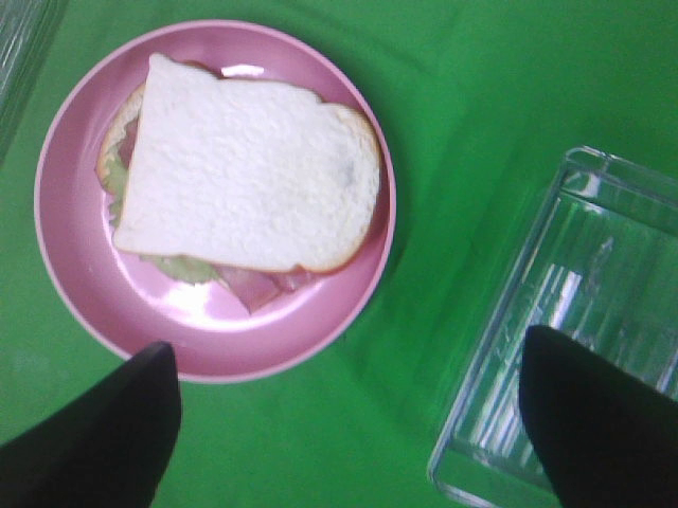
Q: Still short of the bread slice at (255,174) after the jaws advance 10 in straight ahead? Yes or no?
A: No.
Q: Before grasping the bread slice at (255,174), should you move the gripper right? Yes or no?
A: No.
